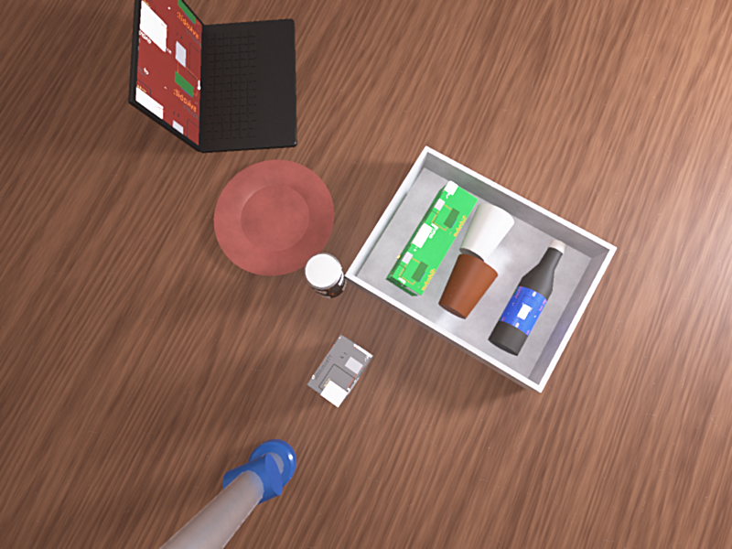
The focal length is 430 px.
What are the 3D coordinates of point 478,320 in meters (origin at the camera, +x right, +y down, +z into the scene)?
(0.219, 0.090, 0.838)

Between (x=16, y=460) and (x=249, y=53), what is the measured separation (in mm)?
958

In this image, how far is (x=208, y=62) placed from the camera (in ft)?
3.148

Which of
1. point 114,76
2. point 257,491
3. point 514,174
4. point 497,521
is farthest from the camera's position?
point 114,76

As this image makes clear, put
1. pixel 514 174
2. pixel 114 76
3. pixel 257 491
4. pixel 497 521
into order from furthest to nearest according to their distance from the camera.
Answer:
pixel 114 76
pixel 514 174
pixel 497 521
pixel 257 491

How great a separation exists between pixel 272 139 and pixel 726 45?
1.007m

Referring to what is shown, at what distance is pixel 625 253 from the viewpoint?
0.854 meters

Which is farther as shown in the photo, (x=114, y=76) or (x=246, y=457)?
(x=114, y=76)

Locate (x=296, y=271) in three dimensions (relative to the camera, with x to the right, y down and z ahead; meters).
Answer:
(-0.141, -0.007, 0.873)

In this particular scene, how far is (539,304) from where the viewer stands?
30.84 inches

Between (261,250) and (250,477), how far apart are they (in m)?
0.432

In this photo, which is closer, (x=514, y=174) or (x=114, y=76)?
(x=514, y=174)

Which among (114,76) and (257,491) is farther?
(114,76)

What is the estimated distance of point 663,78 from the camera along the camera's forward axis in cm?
92.3

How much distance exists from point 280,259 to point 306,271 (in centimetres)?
14.3

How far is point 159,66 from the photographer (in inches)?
32.14

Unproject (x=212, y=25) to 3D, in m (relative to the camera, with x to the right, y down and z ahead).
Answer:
(-0.350, -0.570, 0.977)

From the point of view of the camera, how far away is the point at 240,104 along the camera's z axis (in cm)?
93.6

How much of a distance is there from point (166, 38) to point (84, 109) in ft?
0.930

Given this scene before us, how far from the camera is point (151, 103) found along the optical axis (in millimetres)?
784

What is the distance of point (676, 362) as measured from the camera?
0.812 metres

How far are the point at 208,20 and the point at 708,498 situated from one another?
1.412 m

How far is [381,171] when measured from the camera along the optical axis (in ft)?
2.977
